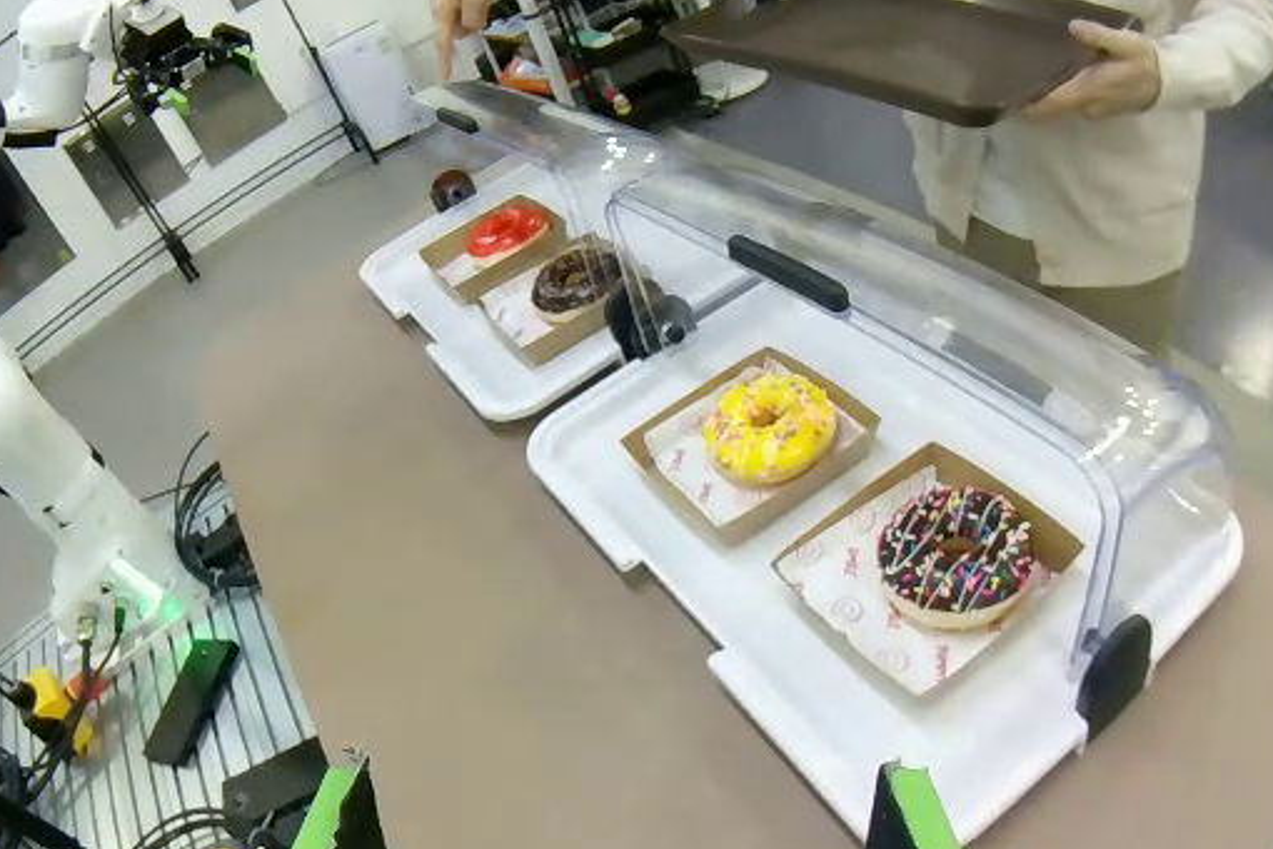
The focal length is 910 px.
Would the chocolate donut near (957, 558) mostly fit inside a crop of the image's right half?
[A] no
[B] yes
[B] yes
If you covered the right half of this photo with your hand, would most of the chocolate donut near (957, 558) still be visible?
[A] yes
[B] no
[B] no
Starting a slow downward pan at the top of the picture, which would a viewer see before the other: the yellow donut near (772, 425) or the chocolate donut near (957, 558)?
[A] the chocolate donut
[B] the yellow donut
[B] the yellow donut
